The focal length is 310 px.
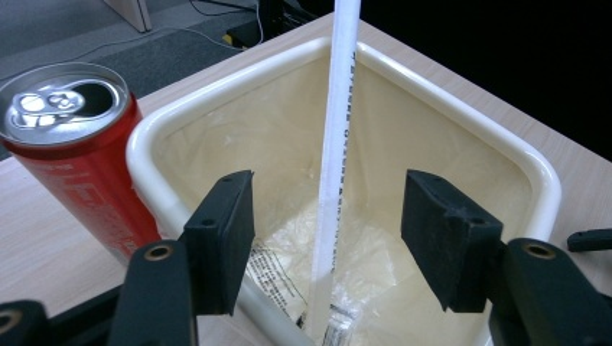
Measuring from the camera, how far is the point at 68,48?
1335 mm

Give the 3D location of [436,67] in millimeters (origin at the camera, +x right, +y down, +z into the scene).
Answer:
(191, -156, 456)

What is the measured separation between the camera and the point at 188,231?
69 millimetres

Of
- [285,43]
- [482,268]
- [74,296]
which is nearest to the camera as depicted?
[482,268]

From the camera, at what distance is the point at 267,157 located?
225 millimetres

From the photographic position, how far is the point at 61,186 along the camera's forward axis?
0.146 m

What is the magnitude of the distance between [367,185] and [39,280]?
0.259 m

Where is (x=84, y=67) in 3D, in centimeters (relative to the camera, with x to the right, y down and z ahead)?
(-11.1, -5.3, 15.5)

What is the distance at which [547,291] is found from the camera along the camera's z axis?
0.177 ft

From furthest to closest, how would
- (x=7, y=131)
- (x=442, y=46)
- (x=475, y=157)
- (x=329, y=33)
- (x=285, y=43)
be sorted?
(x=442, y=46) > (x=329, y=33) > (x=285, y=43) > (x=475, y=157) > (x=7, y=131)

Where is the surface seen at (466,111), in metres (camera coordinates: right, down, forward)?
(0.089, -0.034, 0.172)

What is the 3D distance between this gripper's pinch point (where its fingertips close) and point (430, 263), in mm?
41

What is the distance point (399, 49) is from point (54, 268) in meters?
0.482

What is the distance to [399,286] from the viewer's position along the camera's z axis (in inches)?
9.76

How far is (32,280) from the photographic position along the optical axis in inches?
8.92

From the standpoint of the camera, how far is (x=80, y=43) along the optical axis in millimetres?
1361

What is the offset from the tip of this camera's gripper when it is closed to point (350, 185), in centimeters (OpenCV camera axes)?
(3.0, 0.3, 16.6)

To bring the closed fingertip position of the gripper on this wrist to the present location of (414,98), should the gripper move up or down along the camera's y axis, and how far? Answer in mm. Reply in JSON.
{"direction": "up", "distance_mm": 52}

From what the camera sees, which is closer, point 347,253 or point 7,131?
point 7,131

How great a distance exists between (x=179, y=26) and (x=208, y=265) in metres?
1.730

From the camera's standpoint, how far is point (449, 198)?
8.3 centimetres

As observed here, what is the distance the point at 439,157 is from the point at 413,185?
0.118 m

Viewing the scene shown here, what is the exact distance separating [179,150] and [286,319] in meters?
0.096

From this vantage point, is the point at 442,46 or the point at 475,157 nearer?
the point at 475,157

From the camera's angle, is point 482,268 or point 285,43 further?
point 285,43

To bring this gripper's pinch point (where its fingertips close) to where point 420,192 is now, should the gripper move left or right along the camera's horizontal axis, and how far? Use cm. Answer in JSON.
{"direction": "right", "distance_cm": 2.4}

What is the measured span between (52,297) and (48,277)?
0.66 inches
